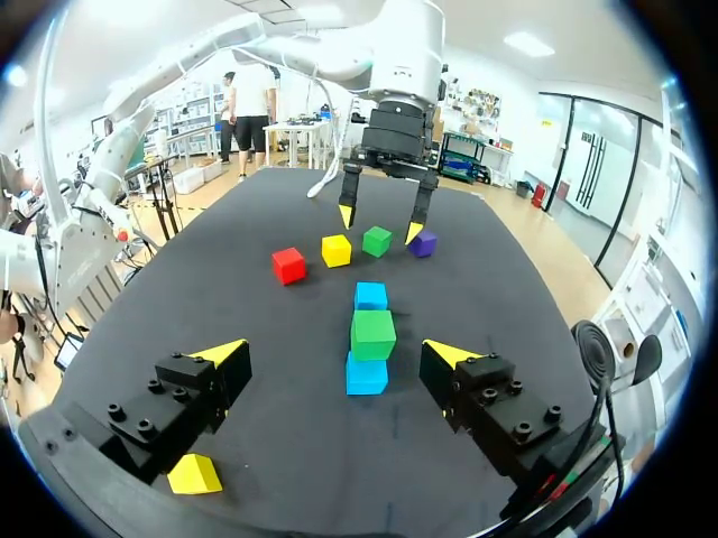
Query: Please work out how wide the green cube seen at (373, 325) is.
A) 32mm
B) 66mm
Result: A
Query: How much is the width of the yellow cube seen at (334, 246)?
A) 96mm
B) 37mm
C) 156mm
D) 60mm
Result: B
Query: Quick one: depth of the green cube seen at (373, 325)?
A) 65mm
B) 106mm
C) 173mm
Result: C
Query: Who's farther from the camera here, the yellow cube seen at (334, 246) or the blue cube seen at (370, 297)?
A) the blue cube
B) the yellow cube
Result: B
